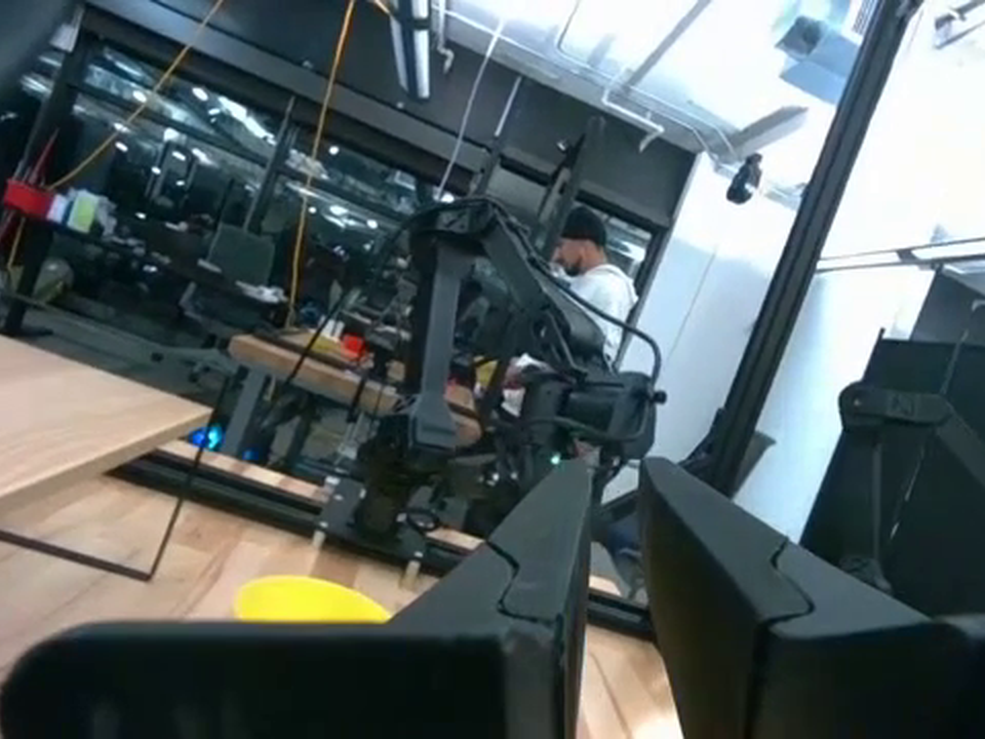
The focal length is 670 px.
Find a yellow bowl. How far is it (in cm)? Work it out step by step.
Pixel: (292, 598)
Edges: (237, 597), (372, 600)
Span in pixels = √((372 - 237)² + (600 - 597)²) = 135 px
Physical span ≈ 10.1 cm
Depth = focal length · physical span / span in pixels = 670 · 10.1 / 135 = 50.1 cm
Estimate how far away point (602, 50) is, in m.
3.93
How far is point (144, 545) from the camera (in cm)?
57.8
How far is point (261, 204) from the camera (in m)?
4.09
